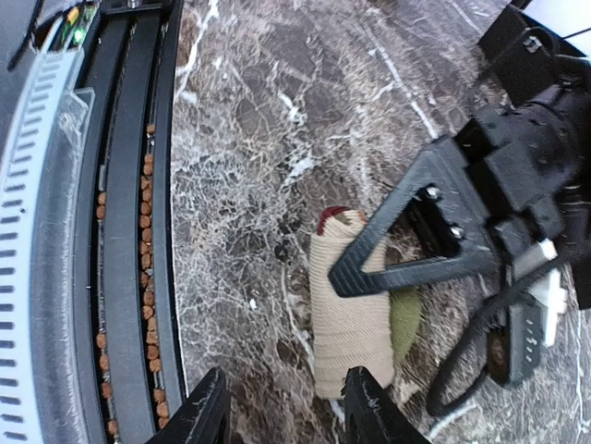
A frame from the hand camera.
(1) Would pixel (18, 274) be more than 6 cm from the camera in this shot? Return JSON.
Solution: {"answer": true}
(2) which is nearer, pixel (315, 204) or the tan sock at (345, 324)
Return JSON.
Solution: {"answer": "tan sock at (345, 324)"}
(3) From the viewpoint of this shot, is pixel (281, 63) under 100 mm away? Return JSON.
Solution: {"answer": false}
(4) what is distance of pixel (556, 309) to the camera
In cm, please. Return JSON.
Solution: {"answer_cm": 11.9}
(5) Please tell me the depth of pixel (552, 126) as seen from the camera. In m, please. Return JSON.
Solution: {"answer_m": 0.123}
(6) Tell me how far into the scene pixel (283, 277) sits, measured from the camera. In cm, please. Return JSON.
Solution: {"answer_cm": 17.2}
